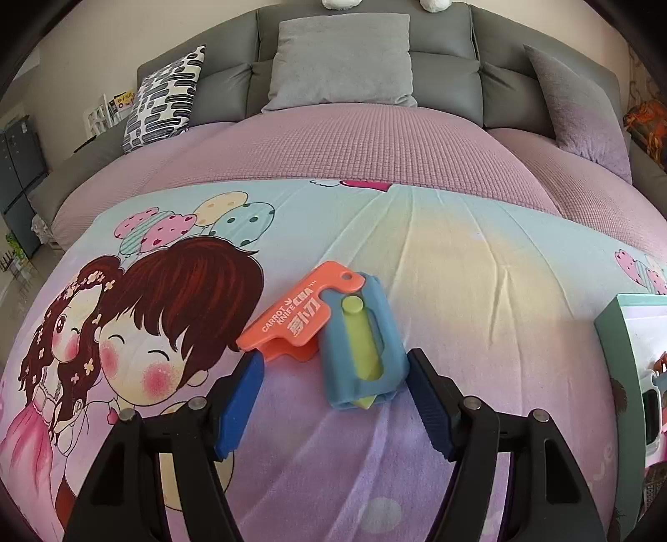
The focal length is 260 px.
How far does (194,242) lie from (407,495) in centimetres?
22.7

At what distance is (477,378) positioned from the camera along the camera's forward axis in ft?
0.36

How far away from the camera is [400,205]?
207mm

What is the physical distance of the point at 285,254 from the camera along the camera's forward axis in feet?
0.58

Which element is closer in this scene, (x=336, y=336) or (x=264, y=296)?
(x=336, y=336)

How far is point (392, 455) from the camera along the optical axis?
0.09 m

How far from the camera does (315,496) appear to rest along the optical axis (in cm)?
8.4

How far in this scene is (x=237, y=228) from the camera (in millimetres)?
201

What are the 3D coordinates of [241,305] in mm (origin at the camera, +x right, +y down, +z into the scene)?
(-55, 11, 149)

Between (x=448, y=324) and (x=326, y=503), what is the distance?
0.11 metres

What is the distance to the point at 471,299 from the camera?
0.14 metres

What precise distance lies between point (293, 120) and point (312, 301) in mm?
471

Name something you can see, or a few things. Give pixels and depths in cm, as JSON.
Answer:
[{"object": "blue carrot-knife toy", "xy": [364, 343], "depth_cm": 11.5}, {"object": "orange carrot-knife toy", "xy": [292, 319], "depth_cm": 12.0}]

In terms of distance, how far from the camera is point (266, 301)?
0.492ft

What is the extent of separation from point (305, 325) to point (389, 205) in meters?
0.14

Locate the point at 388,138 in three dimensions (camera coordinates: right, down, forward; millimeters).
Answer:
(85, -225, 333)

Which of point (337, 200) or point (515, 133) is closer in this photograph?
point (337, 200)

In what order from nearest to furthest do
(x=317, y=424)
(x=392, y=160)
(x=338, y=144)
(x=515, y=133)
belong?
(x=317, y=424) < (x=392, y=160) < (x=338, y=144) < (x=515, y=133)
